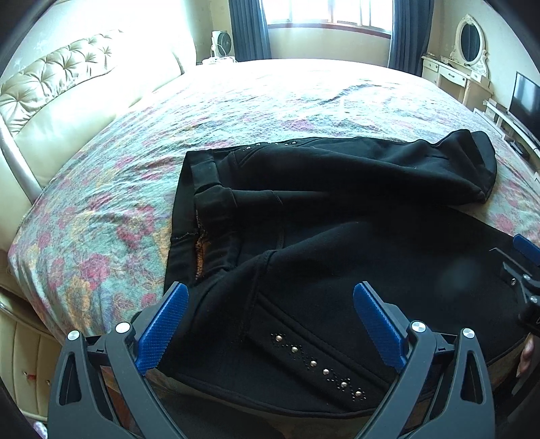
Out of point column 411, row 240 and point column 278, row 321, which one is the farther away? Tell me briefly. -> Point column 411, row 240, I'd say.
How much more remote from the camera is point column 95, row 258 than point column 197, row 349? Answer in inches. Tell me briefly. -> Estimated 3.4 inches.
What is the direct line distance between point column 245, row 386 and point column 197, row 349? Answer in inches. Tell me briefly. -> Roughly 1.8 inches.
Find the distance between point column 278, row 321 and point column 196, row 229. Answer in inches. Tell me briefly. -> 5.4 inches
Is point column 245, row 386 nearer the camera than point column 117, row 153, or is it the reverse? Tell me briefly. -> Point column 245, row 386, it seems.
Depth reading at point column 196, row 229? Answer in inches. Tell me briefly. -> Depth: 8.8 inches.
